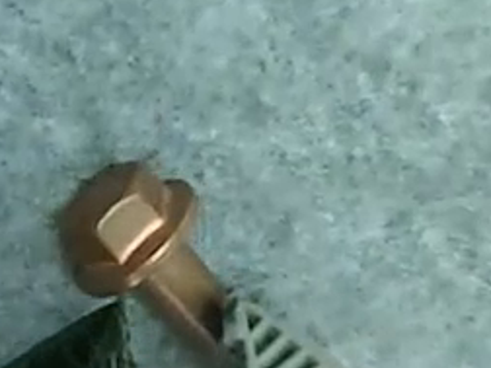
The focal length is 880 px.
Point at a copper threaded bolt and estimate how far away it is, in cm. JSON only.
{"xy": [125, 222], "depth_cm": 12.0}
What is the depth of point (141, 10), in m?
0.12
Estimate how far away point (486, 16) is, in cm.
11.4
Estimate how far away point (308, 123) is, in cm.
12.1
